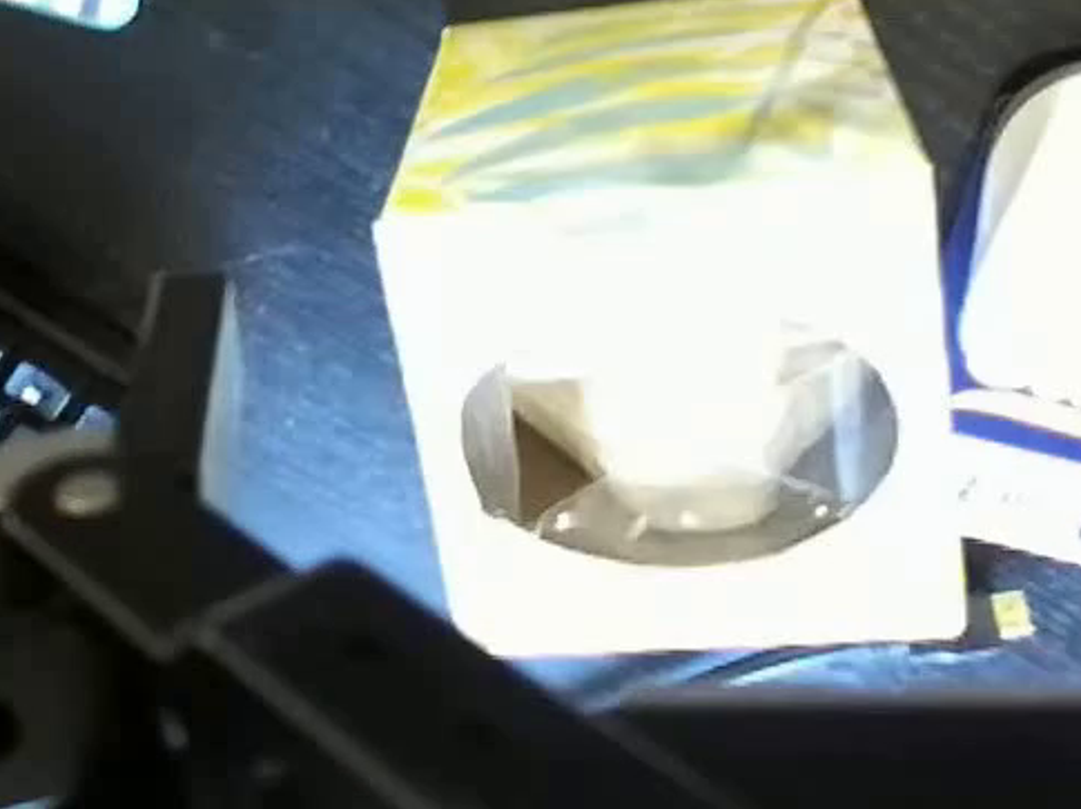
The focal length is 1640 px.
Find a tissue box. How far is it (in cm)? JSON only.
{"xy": [663, 286], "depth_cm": 32.9}
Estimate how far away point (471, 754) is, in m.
0.08
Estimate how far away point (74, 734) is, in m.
0.12
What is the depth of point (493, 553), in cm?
36.7
